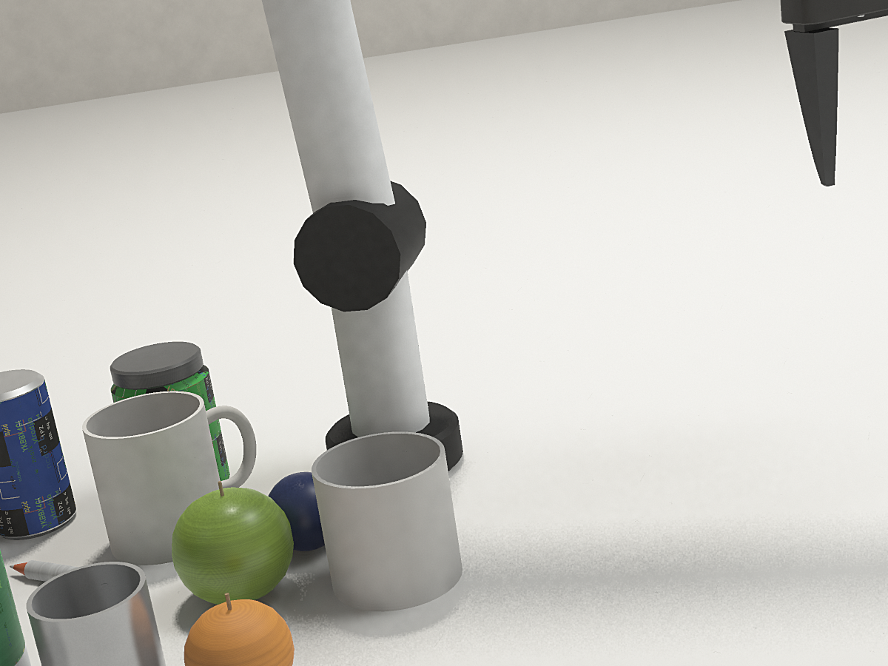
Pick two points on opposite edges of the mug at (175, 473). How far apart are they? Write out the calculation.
True size ~ 12.5 cm
Endpoints: (98, 492), (255, 454)
Apparent size = sqrt((255 - 98)**2 + (492 - 454)**2) = 162 px
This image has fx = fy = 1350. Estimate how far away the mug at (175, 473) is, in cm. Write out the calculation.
Distance from the camera = focal length * true size / apparent size = 1350 * 12.5 / 162 = 104.2 cm
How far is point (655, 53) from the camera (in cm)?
318.1
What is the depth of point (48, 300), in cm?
176.6
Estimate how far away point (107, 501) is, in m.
0.99
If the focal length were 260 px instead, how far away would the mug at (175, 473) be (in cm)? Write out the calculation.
Distance from the camera = focal length * true size / apparent size = 260 * 12.5 / 162 = 20.1 cm
